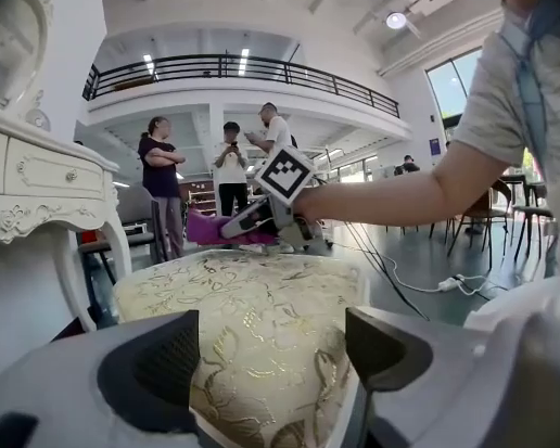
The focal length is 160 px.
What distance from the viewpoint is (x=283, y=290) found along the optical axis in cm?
14.9

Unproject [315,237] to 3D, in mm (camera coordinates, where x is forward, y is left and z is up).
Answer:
(280, -61, -22)

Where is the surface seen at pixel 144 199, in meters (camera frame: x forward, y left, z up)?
(0.932, 0.927, 0.182)

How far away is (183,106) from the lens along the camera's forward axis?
2.21 metres

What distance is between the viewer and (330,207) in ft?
0.83

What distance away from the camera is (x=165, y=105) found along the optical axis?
2.06m

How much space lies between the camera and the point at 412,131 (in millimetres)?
3972

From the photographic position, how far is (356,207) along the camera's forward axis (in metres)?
0.23

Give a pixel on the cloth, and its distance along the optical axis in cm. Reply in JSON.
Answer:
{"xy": [208, 229], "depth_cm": 28.3}

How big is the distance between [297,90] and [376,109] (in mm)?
2346

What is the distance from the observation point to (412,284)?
2.805 ft

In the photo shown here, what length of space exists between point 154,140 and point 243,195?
1.35 metres

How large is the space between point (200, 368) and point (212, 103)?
10.819 ft

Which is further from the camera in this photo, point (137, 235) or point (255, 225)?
point (137, 235)

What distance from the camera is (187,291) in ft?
0.51

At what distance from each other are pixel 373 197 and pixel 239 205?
88.36 inches

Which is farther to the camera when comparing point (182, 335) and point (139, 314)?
point (139, 314)

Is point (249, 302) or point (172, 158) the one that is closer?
point (249, 302)
